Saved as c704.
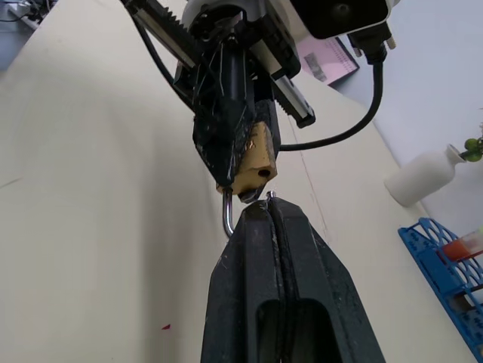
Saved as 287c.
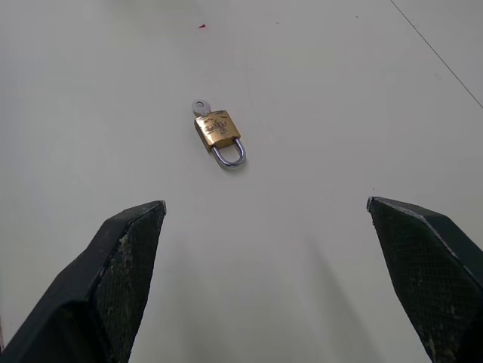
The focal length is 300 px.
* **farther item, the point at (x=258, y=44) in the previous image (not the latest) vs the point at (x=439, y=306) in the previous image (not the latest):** point at (x=439, y=306) in the previous image (not the latest)
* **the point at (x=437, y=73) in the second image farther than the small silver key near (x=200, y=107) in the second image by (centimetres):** 8.0
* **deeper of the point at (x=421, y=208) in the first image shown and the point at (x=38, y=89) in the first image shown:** point at (x=421, y=208) in the first image shown
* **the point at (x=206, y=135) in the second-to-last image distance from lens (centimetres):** 11.2
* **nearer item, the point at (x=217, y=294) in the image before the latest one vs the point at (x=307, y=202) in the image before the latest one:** point at (x=217, y=294) in the image before the latest one
